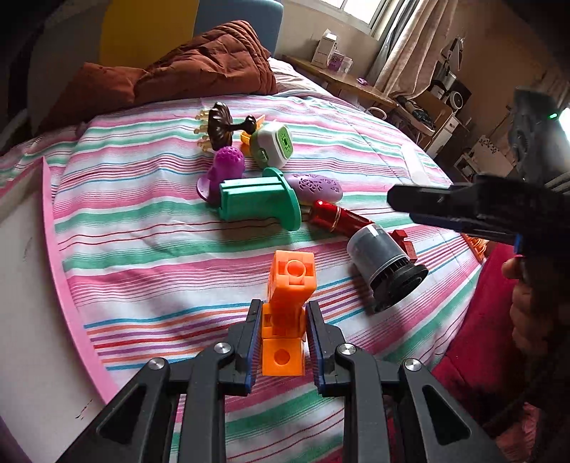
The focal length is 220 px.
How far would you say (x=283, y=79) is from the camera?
473 millimetres

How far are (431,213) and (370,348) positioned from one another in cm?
11.5

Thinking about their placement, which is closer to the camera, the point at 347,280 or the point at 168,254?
the point at 168,254

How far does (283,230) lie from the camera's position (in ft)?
0.661

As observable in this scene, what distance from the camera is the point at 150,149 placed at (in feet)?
0.685

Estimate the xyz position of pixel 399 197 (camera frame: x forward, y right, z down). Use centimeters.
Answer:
(13.0, 7.8, -3.5)

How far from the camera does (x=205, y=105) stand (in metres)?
0.303

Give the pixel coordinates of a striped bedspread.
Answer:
[150,221]

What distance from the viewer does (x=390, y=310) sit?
0.185 meters

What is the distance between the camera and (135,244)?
0.484 ft

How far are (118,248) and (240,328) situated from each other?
5.00 inches

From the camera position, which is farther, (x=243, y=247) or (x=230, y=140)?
(x=230, y=140)

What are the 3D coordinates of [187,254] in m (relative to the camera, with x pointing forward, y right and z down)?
(0.158, -0.074, 0.004)

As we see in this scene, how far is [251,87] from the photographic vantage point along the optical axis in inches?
14.57

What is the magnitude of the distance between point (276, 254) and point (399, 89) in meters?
1.822

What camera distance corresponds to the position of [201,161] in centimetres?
22.2

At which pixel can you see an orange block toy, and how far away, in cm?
[289,296], 10.6 cm

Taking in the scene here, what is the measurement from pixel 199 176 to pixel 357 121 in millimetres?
455

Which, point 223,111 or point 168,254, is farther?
point 223,111
